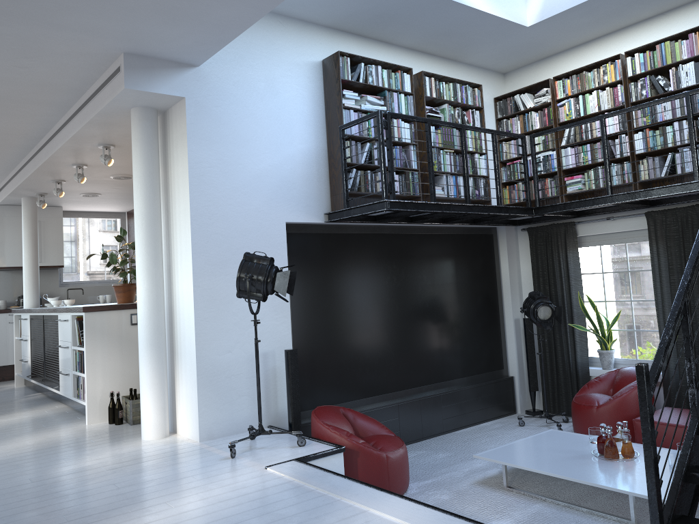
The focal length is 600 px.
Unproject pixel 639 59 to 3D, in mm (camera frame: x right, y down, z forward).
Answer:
(3146, -1930, 6552)

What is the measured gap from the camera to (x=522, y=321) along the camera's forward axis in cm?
799

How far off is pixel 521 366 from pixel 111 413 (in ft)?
16.3

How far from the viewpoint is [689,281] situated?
295 centimetres

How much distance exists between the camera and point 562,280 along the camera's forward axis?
747 centimetres

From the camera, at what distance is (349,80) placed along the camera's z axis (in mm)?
6171

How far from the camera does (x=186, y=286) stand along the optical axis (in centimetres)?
536

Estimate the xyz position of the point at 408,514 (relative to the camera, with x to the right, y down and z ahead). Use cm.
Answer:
(32, 148, 324)

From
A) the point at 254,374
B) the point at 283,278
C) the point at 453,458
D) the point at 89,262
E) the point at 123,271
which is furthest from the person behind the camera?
the point at 89,262

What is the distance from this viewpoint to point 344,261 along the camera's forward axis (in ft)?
21.1

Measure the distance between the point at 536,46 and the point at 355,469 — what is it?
5359 millimetres

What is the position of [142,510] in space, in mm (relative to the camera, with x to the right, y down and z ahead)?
(-1222, 1611, 3569)

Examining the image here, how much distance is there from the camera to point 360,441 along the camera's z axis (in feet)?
16.2

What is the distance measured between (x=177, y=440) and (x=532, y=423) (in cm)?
420

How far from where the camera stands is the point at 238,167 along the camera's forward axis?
18.5 feet

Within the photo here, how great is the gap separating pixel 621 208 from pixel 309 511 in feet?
17.1

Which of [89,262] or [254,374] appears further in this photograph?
[89,262]

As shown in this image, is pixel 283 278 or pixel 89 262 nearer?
pixel 283 278

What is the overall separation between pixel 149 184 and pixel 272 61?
171 centimetres

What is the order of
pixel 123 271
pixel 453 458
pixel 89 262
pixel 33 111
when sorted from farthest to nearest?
1. pixel 89 262
2. pixel 123 271
3. pixel 33 111
4. pixel 453 458

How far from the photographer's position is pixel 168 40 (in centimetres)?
489

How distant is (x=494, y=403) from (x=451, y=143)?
3265 mm

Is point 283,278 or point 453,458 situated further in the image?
point 453,458
